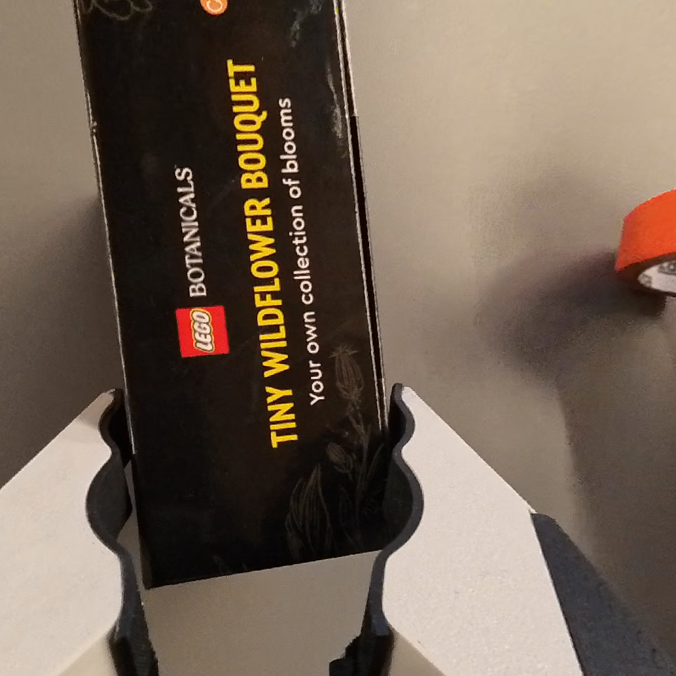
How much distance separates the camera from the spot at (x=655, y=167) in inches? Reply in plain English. The estimated depth of the spot at (x=655, y=167) from the camera is 12.5 inches.
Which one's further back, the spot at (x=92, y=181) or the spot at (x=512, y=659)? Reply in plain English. Between the spot at (x=512, y=659) and the spot at (x=92, y=181), the one that lies farther from the camera is the spot at (x=92, y=181).
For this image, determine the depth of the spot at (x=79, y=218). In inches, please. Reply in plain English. The camera is separated from the spot at (x=79, y=218) by 8.3 inches.
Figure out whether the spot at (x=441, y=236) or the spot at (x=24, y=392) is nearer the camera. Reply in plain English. From the camera's viewpoint, the closer of the spot at (x=24, y=392) and the spot at (x=441, y=236) is the spot at (x=24, y=392).
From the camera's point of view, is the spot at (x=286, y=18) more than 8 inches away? No
